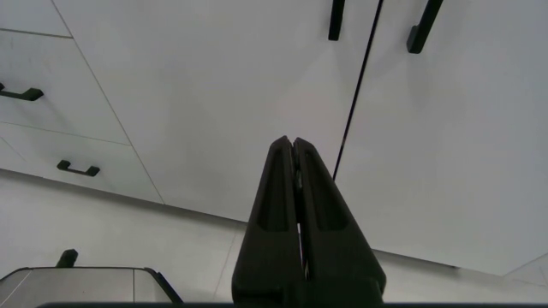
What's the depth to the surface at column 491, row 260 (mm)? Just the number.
549

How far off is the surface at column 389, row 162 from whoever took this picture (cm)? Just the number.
39.9

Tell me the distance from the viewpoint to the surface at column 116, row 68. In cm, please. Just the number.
40.0

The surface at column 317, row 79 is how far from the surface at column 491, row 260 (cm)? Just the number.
51.9

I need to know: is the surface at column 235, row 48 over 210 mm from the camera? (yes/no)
yes

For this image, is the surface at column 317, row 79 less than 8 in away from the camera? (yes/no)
no

